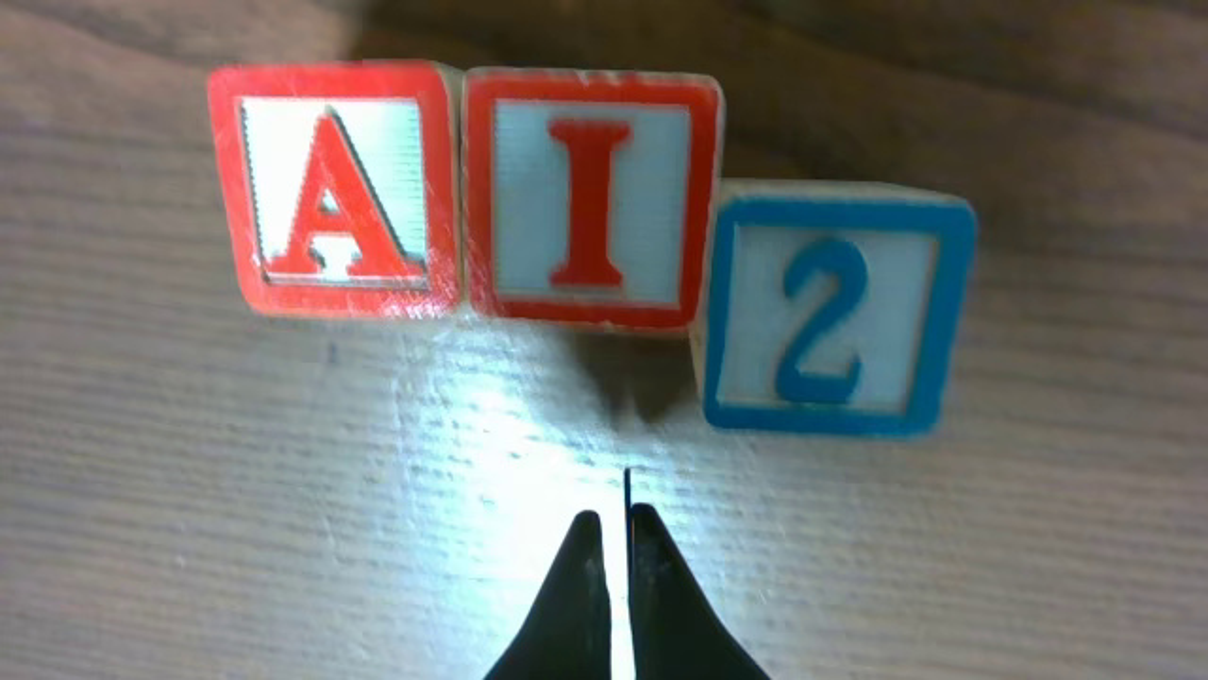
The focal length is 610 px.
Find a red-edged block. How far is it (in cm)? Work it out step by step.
Pixel: (333, 131)
Edge pixels: (332, 64), (338, 315)
Apparent size = √((338 - 332)² + (315 - 64)²) = 251 px
Actual size ≈ 3.0 cm
Depth = focal length · actual size / apparent size = 610 · 3.0 / 251 = 7.3 cm
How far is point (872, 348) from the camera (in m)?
0.074
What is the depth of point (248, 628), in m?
0.135
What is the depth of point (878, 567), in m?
0.117
